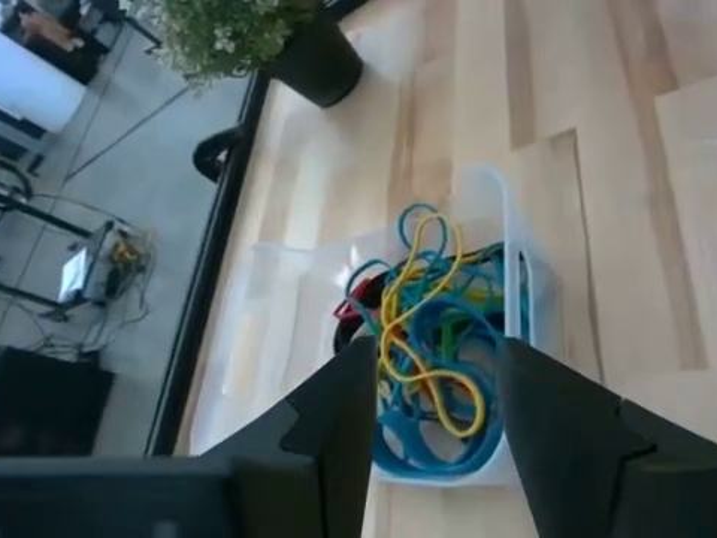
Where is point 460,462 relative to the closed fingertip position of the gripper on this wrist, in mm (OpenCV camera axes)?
(29, 69, 110)

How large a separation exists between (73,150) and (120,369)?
320.2 cm

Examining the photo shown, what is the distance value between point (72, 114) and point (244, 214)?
5.280 metres

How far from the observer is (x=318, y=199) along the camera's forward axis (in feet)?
1.441

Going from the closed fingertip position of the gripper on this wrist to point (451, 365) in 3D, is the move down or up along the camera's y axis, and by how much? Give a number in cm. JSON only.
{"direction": "down", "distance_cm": 2.6}

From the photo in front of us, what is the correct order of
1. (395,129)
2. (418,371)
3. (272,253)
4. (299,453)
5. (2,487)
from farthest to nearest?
(272,253) > (395,129) > (418,371) > (299,453) > (2,487)

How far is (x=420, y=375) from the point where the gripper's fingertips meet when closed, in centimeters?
13.7

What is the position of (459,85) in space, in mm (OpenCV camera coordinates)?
(79, -143, 374)

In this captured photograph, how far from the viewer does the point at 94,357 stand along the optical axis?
2.704 meters

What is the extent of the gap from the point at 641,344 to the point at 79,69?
18.587 feet

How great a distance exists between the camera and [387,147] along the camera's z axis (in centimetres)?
40.3

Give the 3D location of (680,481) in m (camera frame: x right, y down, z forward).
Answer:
(0.033, 0.022, 0.046)

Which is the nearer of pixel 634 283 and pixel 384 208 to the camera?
pixel 634 283

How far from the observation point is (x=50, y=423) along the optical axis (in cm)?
223.7

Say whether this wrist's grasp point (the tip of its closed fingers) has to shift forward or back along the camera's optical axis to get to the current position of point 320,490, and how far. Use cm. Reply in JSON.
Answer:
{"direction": "back", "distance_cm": 5.0}

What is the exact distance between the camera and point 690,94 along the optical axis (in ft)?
0.806

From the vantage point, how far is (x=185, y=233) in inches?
103.25

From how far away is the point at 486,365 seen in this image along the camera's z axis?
0.786ft

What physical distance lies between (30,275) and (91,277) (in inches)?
40.14

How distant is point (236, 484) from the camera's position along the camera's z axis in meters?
0.035

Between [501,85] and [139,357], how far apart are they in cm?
242.3

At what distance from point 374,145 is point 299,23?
111mm

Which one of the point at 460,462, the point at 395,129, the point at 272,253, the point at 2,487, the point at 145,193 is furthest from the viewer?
the point at 145,193

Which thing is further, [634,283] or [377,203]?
[377,203]

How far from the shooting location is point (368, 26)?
50.7 centimetres

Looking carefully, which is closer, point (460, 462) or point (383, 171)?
point (460, 462)

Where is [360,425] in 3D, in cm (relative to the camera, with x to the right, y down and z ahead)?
(0.0, 2.6, 8.1)
